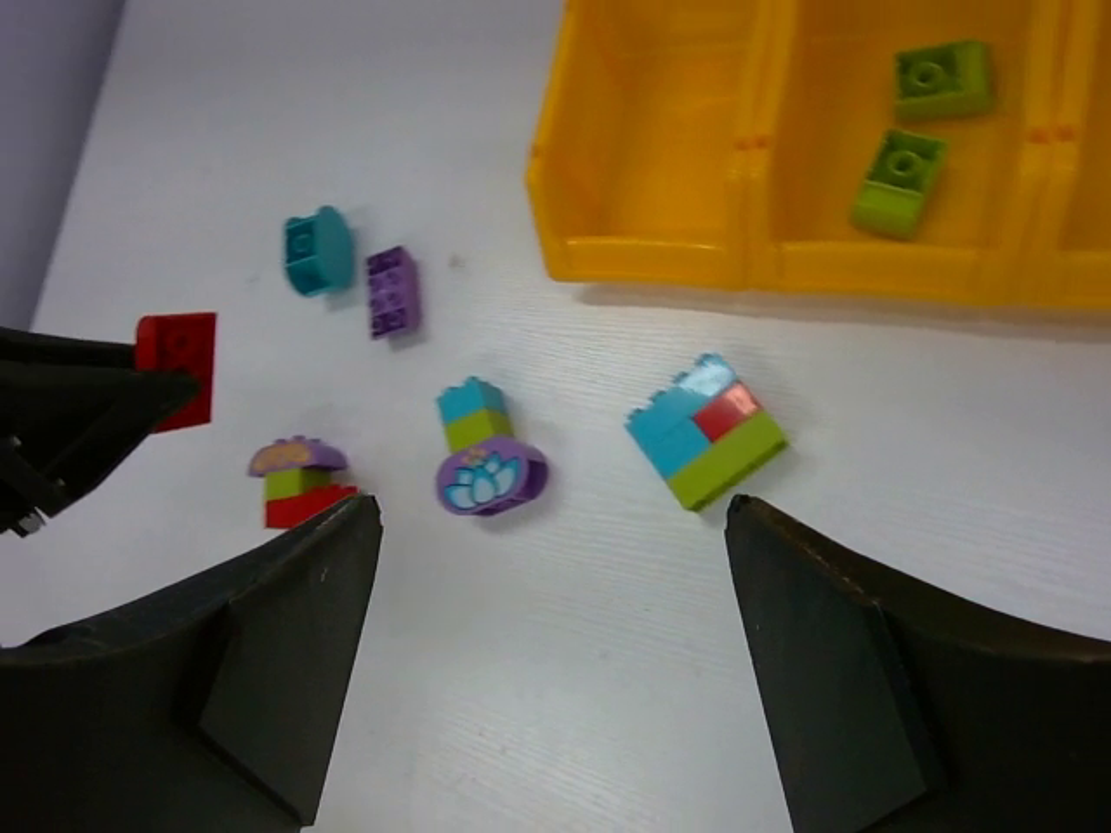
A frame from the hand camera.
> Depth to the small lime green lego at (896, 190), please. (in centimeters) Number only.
34.4
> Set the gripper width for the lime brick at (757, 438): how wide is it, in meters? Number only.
0.023
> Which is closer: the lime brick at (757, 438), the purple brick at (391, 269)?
lime brick
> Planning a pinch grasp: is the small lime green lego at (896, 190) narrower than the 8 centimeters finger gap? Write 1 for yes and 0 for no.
1
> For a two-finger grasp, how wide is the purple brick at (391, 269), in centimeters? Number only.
3.5
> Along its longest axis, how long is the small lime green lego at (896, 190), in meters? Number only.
0.052
